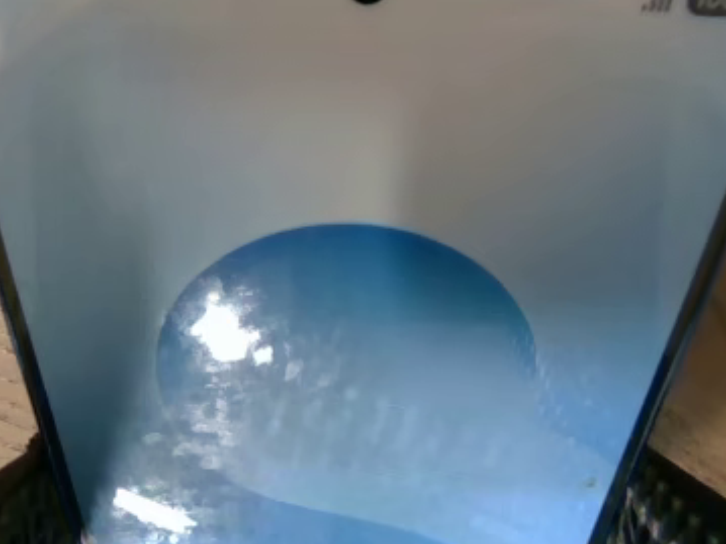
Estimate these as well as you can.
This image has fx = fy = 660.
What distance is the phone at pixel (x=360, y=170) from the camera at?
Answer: 2.6 inches.
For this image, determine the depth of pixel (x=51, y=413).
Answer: 3.2 inches.
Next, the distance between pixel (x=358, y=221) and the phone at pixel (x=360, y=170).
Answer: 0.2 inches.
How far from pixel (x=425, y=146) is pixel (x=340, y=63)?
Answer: 0.5 inches.
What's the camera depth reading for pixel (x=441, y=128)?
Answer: 2.6 inches.
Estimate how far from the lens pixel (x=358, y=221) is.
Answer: 2.7 inches.
